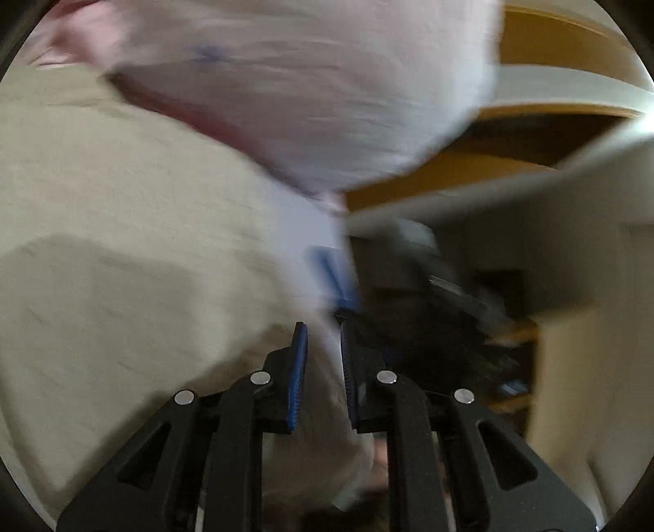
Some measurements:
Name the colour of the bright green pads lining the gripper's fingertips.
They're blue, not green.
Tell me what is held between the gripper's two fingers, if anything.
Nothing is gripped
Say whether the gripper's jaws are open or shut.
Open
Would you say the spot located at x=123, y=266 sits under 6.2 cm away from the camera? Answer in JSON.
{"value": false}
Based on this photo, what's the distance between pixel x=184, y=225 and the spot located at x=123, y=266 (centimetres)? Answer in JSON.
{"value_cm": 4.5}
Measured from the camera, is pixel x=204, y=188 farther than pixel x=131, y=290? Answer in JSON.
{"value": true}
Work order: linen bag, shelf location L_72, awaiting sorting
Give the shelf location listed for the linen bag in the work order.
L_72
